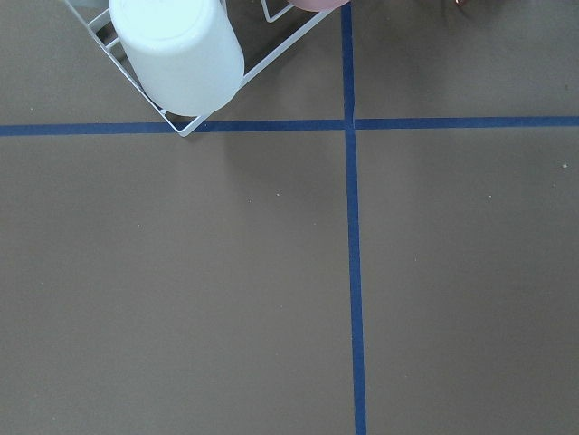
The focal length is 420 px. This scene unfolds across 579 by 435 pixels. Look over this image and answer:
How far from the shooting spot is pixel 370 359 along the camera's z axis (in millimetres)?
373

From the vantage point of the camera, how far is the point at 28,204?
1.236ft

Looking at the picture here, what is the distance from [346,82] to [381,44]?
4.8cm

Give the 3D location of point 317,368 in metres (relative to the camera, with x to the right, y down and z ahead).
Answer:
(0.025, 0.131, 0.371)

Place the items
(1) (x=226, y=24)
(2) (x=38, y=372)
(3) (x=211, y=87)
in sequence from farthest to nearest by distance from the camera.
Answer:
1. (2) (x=38, y=372)
2. (3) (x=211, y=87)
3. (1) (x=226, y=24)

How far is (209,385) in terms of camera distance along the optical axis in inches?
14.50

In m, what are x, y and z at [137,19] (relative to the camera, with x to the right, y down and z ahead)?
(-0.081, -0.107, 0.224)

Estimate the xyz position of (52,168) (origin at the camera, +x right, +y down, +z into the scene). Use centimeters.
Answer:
(-21.4, -4.7, 37.9)

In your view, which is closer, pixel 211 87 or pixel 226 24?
pixel 226 24

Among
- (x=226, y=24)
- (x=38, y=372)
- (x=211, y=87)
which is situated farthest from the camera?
(x=38, y=372)

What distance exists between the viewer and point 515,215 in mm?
384

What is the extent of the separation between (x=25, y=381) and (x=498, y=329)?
420mm

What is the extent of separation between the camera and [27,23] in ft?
1.276

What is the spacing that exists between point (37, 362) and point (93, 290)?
7.8 centimetres

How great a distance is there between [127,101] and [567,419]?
1.604 ft

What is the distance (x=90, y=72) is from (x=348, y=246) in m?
0.285

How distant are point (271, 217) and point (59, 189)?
0.633 feet

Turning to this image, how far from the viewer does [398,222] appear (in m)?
0.382

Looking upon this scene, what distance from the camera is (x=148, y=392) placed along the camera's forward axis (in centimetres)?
36.7

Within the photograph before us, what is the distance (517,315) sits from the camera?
0.377 meters

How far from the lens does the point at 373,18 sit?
15.54 inches

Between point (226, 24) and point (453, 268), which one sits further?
point (453, 268)

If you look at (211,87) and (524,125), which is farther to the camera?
(524,125)
